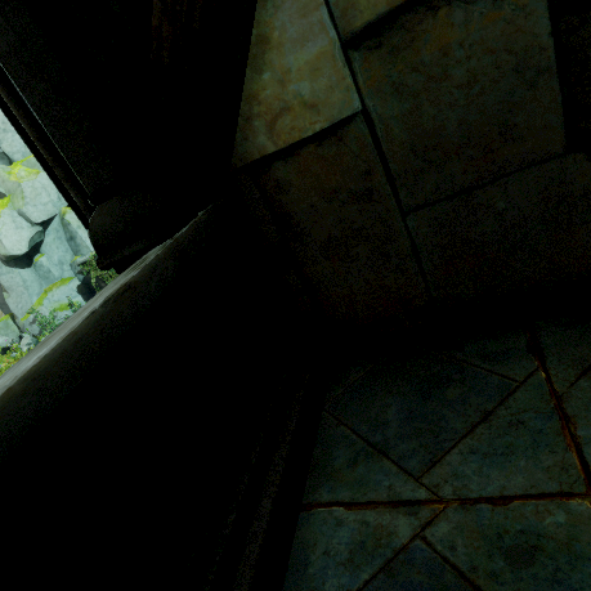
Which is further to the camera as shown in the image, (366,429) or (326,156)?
(326,156)

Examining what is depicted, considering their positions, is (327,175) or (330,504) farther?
(327,175)

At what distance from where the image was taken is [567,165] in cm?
136

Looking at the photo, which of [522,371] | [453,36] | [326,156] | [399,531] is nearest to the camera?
[399,531]

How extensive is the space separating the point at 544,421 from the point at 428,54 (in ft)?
3.62

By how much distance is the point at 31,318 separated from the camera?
27.1 meters

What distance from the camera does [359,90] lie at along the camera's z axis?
4.51 ft

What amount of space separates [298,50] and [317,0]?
13cm

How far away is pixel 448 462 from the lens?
1167mm

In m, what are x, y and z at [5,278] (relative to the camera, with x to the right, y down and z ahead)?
(-19.57, -1.08, 26.71)

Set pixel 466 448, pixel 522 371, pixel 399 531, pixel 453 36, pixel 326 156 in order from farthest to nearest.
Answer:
pixel 326 156, pixel 522 371, pixel 453 36, pixel 466 448, pixel 399 531

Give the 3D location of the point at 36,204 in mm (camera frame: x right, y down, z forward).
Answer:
(-17258, -6008, 26817)

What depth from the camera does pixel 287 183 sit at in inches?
62.0

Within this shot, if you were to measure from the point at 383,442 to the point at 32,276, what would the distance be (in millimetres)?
32126

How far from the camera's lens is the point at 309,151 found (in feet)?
4.92

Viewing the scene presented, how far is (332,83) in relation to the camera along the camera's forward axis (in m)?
1.38

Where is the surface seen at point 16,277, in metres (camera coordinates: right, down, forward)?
(-18.88, -1.16, 26.76)

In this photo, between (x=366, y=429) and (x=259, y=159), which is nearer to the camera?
(x=366, y=429)

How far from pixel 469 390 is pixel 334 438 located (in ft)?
1.56

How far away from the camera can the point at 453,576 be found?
2.99 ft

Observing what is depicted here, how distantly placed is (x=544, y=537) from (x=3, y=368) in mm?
26365

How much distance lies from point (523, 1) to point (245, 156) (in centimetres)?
91

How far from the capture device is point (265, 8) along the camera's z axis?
1317mm
